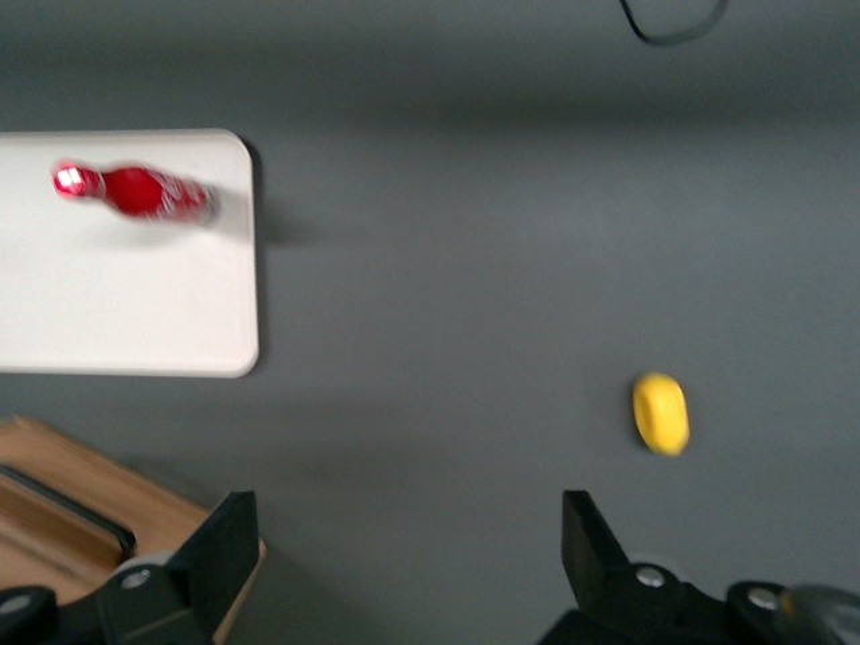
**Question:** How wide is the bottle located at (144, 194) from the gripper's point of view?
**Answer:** Maybe 45 millimeters.

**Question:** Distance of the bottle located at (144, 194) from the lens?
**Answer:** 456 millimeters or so.

